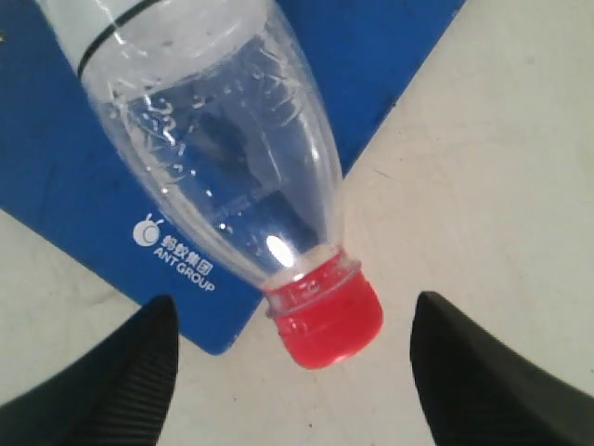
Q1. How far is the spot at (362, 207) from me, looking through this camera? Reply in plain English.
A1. I'd estimate 0.19m.

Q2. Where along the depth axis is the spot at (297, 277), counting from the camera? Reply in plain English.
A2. The depth is 0.13m.

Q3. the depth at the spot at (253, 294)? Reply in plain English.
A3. 0.17m, roughly.

